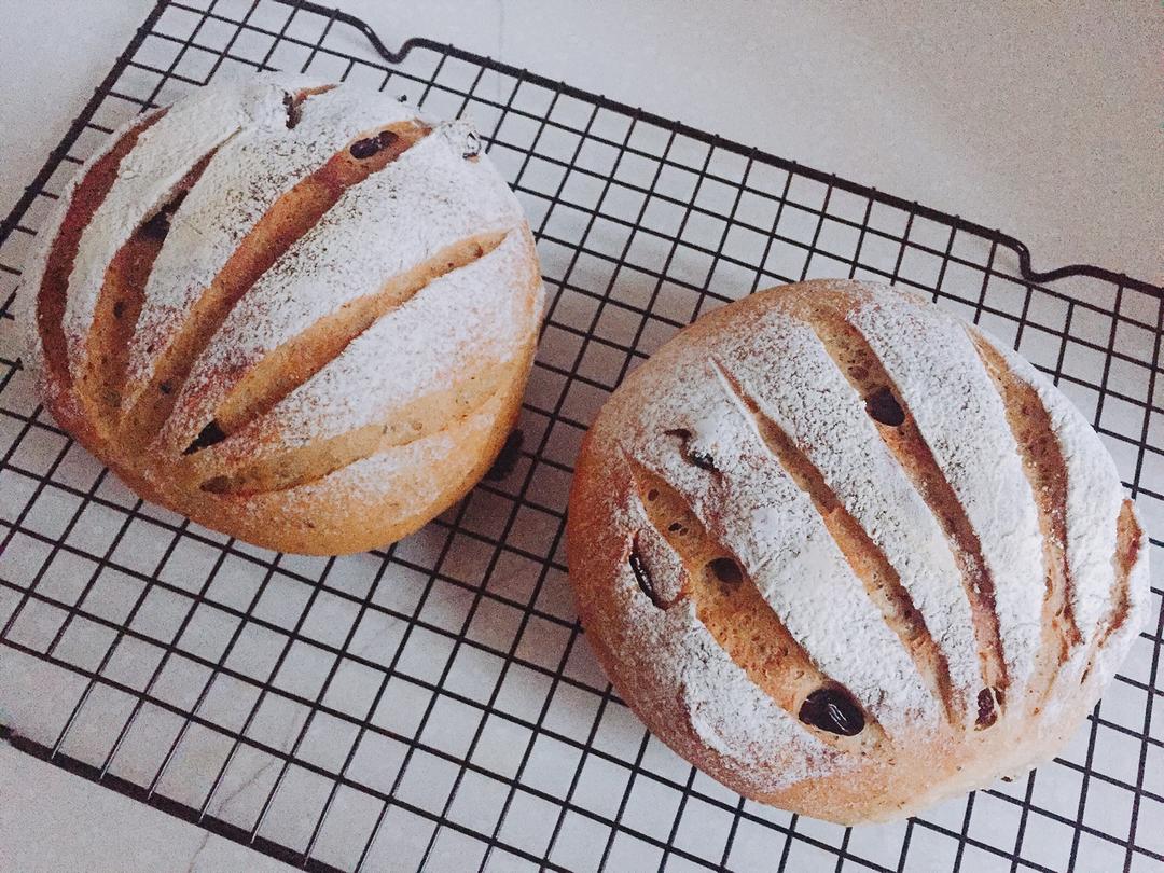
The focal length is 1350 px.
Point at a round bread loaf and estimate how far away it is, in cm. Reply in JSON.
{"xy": [853, 552], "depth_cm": 37.1}
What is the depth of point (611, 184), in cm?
50.1
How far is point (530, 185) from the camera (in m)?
0.50
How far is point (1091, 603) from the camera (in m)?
0.37
